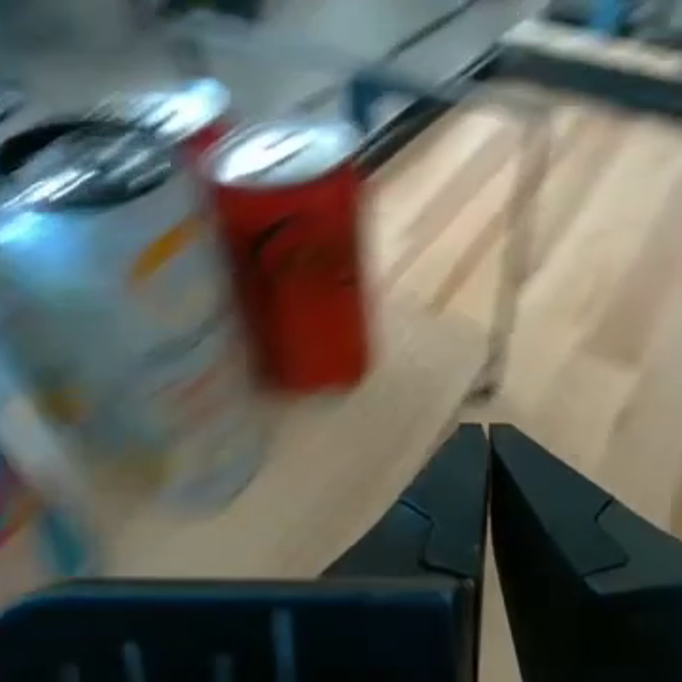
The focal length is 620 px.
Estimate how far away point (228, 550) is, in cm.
25.7
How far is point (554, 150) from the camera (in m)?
0.599
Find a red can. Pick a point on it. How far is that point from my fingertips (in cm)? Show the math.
Where the fingertips would meet: pixel (489, 454), depth ≈ 11.0 cm
Red can: pixel (283, 173), depth ≈ 23.2 cm
Ahead = object depth − fingertip depth = 23.2 − 11.0 = 12.2 cm
Right of the fingertips ≈ -6.6 cm
Down from the fingertips ≈ -8.5 cm
Total distance = √(ahead² + right² + down²) = √(12.2² + (-6.6)² + (-8.5)²) = 16.3 cm
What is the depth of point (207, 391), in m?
0.222
